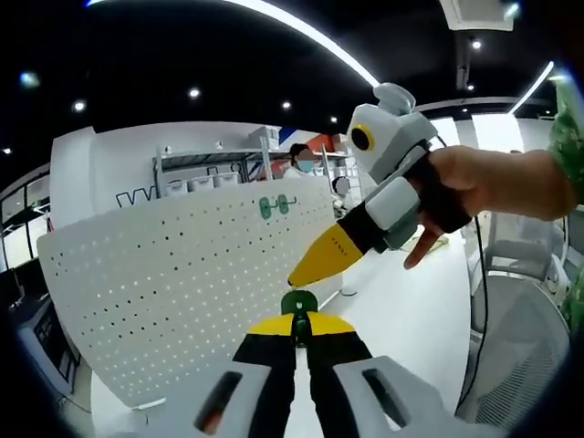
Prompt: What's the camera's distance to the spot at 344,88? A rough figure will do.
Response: 2972 mm

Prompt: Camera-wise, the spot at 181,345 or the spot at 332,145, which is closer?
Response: The spot at 181,345

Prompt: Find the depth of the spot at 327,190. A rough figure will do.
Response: 559 mm

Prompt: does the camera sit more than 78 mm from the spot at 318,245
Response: Yes

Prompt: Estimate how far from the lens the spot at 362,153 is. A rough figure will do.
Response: 166 mm

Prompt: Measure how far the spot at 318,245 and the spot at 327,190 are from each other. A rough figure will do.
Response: 464 mm

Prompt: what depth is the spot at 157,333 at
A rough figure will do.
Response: 225 mm

